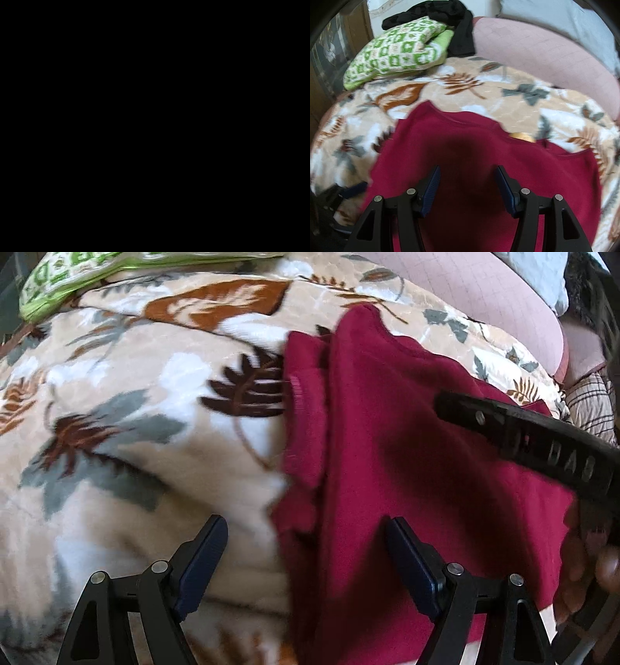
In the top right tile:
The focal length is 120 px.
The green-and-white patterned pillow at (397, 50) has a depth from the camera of 8.9 inches.
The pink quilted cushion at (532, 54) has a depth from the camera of 9.3 inches.
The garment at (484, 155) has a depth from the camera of 4.9 inches.
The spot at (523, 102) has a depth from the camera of 8.3 inches.
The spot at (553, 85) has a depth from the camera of 9.8 inches.
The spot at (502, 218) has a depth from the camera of 3.6 inches.
